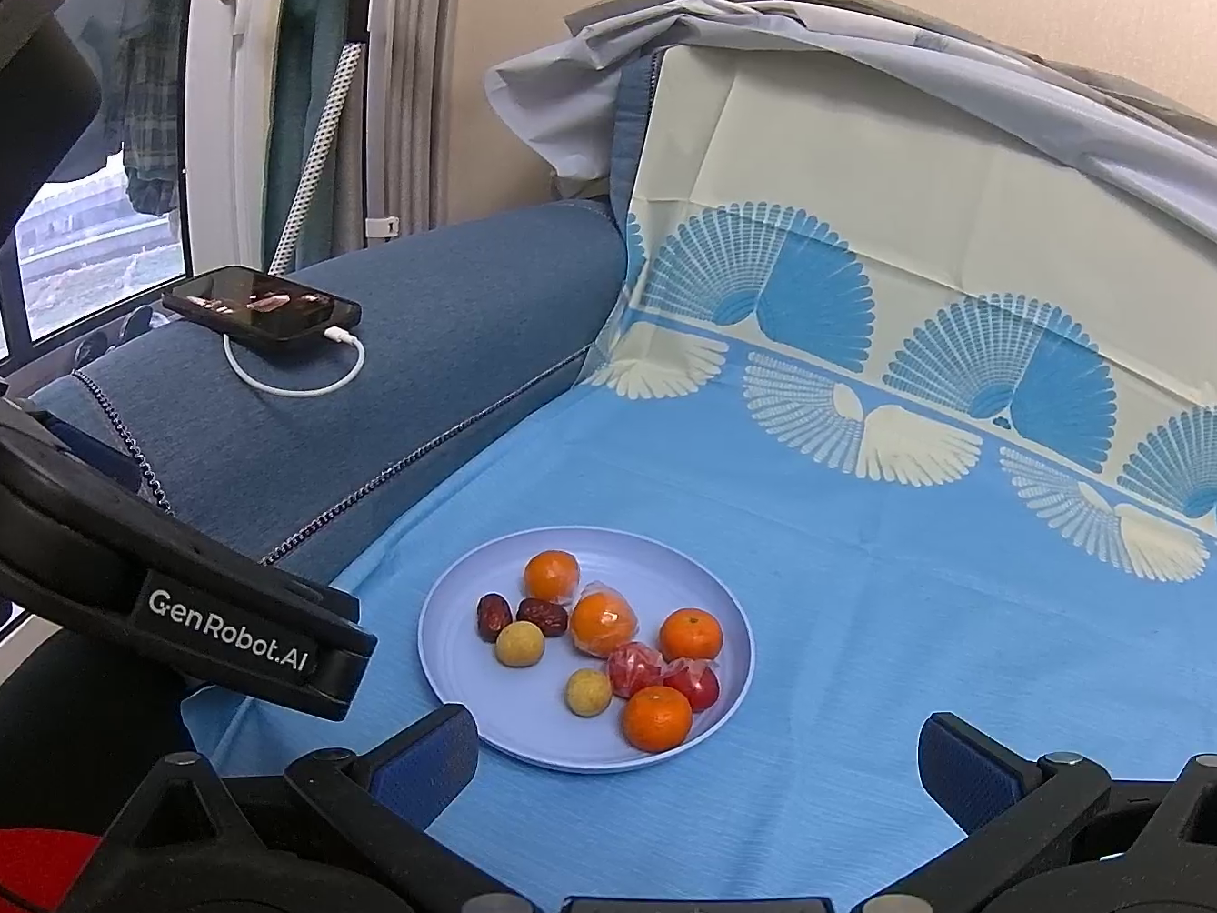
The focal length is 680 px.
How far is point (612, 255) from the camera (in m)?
0.72
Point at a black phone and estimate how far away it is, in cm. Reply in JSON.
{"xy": [257, 307], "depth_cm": 36.3}
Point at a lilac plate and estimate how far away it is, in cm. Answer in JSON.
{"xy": [520, 709], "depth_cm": 36.7}
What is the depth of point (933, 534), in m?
0.58
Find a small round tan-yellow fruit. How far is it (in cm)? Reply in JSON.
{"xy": [520, 644], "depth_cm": 38.3}
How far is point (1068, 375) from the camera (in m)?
0.67
